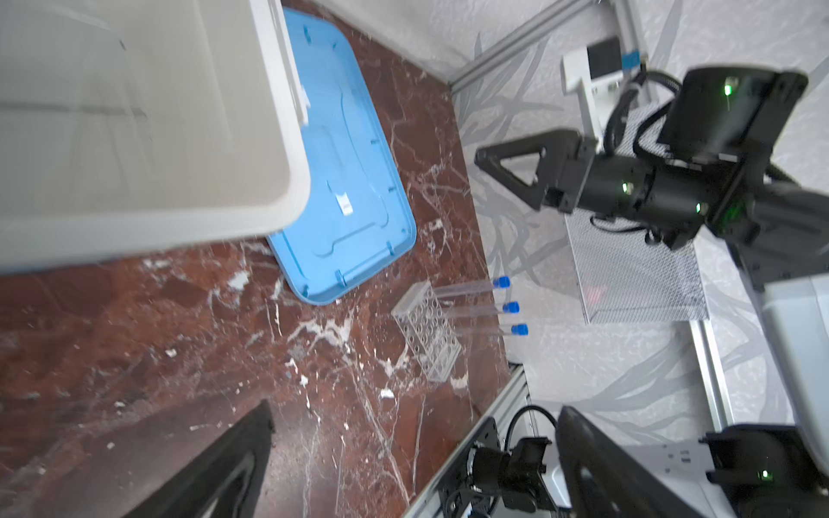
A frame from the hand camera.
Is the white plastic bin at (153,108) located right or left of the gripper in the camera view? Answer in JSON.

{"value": "left"}

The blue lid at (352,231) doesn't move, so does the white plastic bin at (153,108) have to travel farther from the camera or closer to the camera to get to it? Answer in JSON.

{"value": "farther"}

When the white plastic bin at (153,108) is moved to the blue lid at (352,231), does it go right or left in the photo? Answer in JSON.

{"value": "right"}

